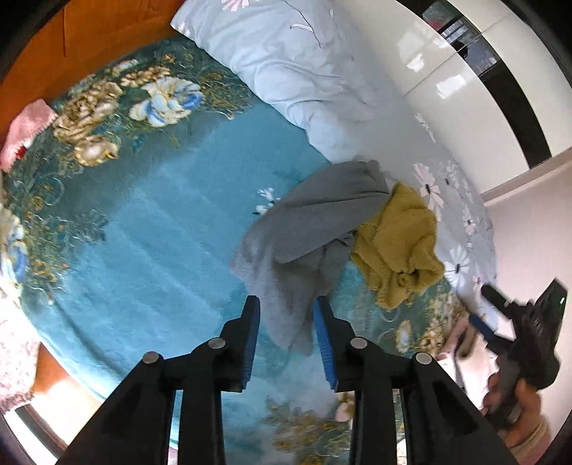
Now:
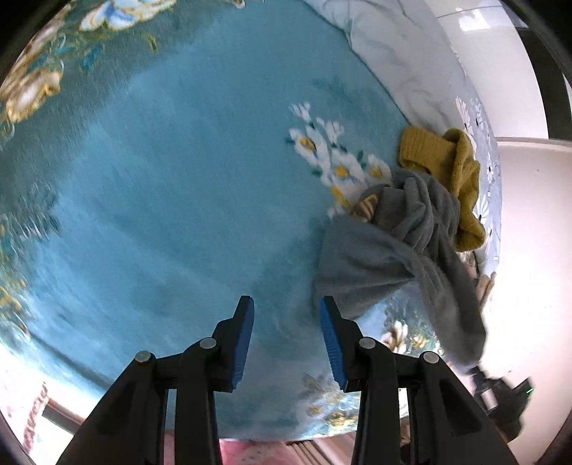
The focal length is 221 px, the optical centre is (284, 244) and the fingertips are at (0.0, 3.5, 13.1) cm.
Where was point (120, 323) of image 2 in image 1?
[126, 310]
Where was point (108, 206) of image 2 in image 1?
[138, 234]
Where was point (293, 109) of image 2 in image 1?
[260, 192]
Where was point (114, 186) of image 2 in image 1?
[144, 224]
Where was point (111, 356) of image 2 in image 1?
[112, 333]
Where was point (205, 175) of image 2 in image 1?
[199, 229]
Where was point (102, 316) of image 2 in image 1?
[116, 301]
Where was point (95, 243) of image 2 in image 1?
[125, 254]
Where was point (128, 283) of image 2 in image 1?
[141, 284]
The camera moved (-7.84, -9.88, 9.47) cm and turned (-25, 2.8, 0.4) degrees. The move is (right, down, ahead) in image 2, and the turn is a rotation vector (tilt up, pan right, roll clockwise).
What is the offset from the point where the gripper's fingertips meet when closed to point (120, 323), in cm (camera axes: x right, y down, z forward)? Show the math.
In image 1: (126, 310)
Lens distortion: large, but it mostly cancels out here
Without the rotation = (126, 310) rotated by (25, -2.8, -0.4) degrees = (115, 213)
Shift in y = 213 - 323 = -110 px
Pixels from centre = 213 - 244 = -31 px
Depth = (focal length * move down - pixels from centre * move ahead) / shift = (221 * (-9.88) - (-31) * 9.47) / (-110) = (-2183.48 - (-293.57)) / (-110) = -1889.91 / (-110) = 17.2 cm
Right of the camera: about -17.2 cm
Down from the camera: about 8.3 cm
Offset = (right, down, depth) - fingertips = (-17.2, 8.3, 17.2) - (0.0, 3.5, 13.1) = (-17.2, 4.8, 4.1) cm
Between the fingers? no
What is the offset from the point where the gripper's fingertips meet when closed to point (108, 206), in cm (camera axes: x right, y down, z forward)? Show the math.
In image 1: (138, 234)
Lens distortion: too large to triangulate
Depth by eye: about 15.8 cm
Right of the camera: about -16.8 cm
Down from the camera: about -3.6 cm
Offset = (right, down, depth) - fingertips = (-16.8, -3.6, 15.8) - (0.0, 3.5, 13.1) = (-16.8, -7.1, 2.7) cm
Between the fingers? no
